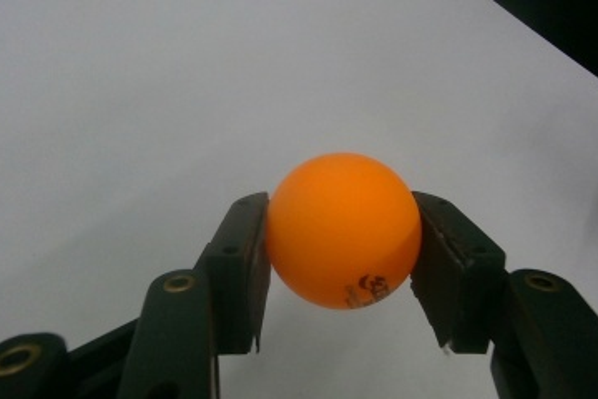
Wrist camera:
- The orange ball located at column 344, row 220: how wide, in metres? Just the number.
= 0.034
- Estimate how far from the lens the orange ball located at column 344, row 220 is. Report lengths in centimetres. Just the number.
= 6.8
